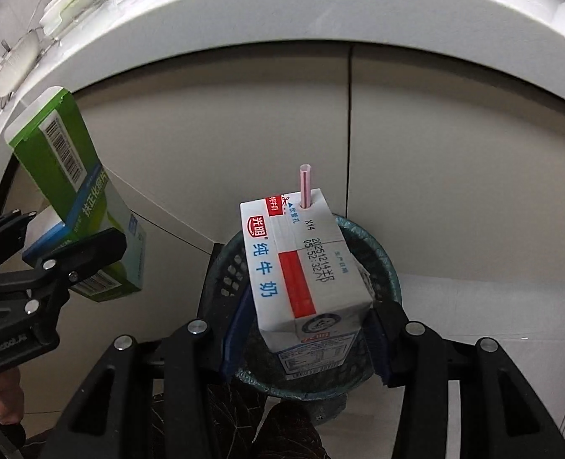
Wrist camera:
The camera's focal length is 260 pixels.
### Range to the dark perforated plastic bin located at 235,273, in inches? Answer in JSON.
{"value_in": 16.3}

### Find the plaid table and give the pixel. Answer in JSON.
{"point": null}

